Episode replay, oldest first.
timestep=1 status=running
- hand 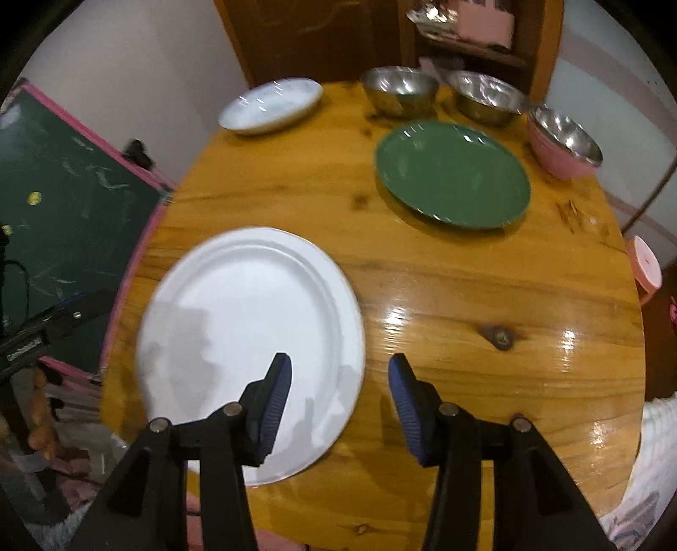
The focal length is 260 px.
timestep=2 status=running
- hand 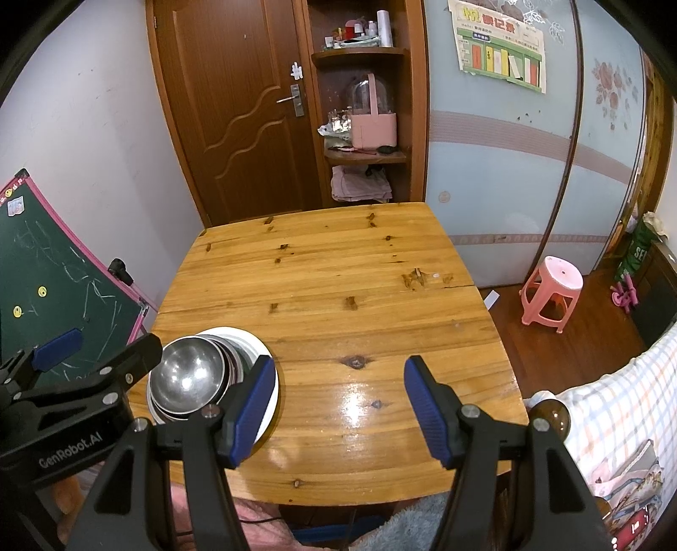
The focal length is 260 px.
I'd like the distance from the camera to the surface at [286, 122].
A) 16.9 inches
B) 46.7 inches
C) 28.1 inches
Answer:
B
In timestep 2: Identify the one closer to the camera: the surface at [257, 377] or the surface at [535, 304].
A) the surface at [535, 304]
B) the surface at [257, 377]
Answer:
B
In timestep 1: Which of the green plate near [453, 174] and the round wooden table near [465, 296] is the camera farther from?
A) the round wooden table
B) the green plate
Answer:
B
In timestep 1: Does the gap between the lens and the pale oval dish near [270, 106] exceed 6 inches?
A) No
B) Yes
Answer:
B
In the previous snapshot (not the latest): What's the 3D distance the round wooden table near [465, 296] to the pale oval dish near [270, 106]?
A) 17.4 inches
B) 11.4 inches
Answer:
A
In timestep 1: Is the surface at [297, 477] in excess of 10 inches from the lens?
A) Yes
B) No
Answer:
B
